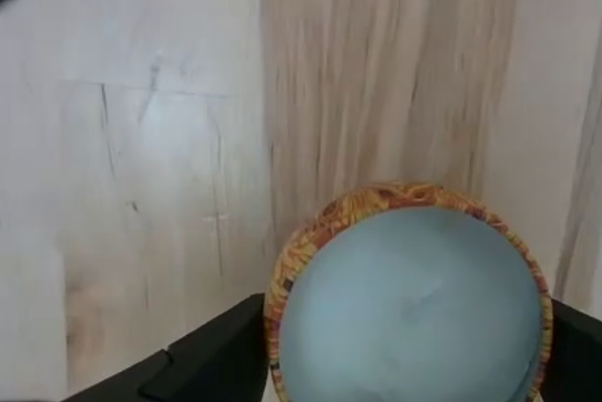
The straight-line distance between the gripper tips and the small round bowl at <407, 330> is 1.7 centimeters.
